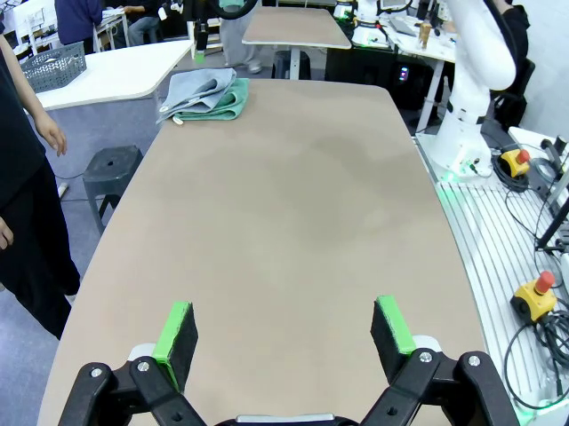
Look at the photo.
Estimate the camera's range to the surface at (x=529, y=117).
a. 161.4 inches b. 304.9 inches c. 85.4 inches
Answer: c
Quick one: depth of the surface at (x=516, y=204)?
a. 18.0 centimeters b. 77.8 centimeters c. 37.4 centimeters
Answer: b
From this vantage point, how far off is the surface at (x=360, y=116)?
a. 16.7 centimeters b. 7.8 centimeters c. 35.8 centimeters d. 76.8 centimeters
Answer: d
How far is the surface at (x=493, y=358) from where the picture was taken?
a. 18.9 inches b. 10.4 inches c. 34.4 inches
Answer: a
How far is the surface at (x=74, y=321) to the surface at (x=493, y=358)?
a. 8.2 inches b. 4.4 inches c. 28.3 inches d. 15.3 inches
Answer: c
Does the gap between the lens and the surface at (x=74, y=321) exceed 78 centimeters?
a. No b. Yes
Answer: a
